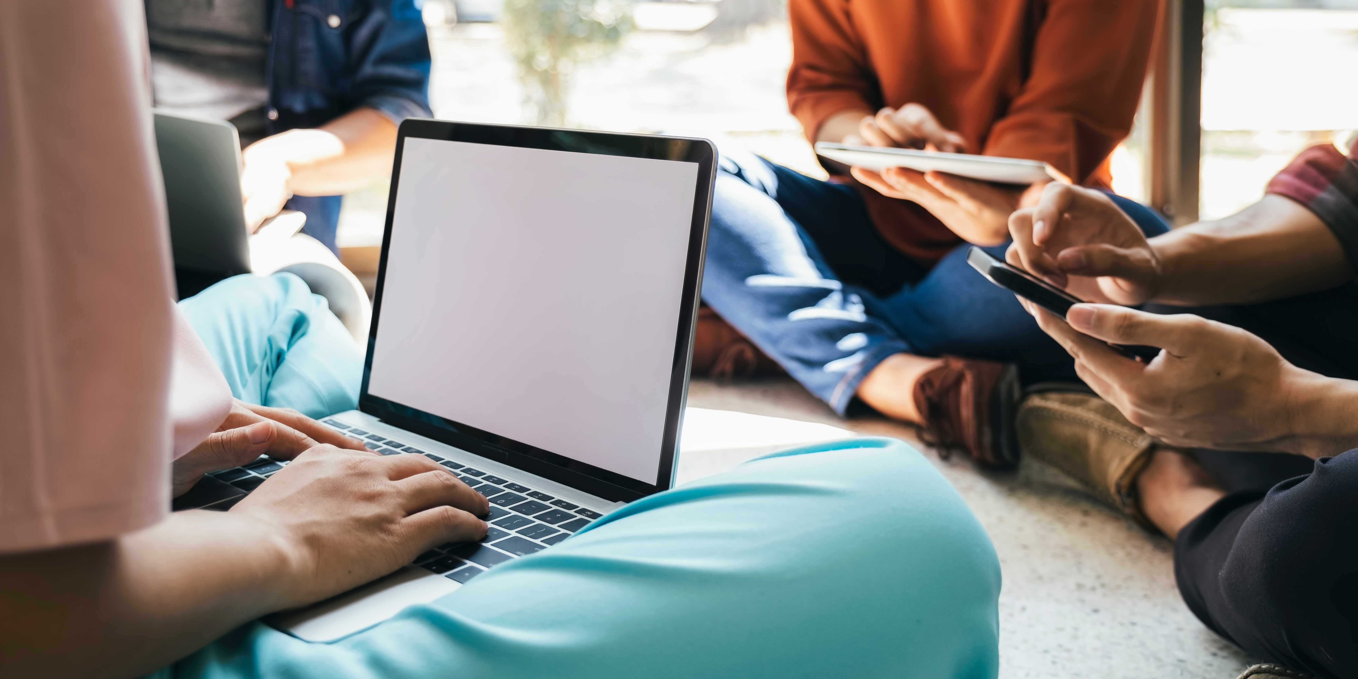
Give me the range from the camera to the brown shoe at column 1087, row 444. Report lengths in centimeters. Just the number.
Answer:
103.3
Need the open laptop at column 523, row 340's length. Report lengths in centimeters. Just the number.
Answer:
35.7
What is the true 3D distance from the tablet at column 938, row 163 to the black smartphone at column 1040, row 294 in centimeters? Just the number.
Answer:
21.8
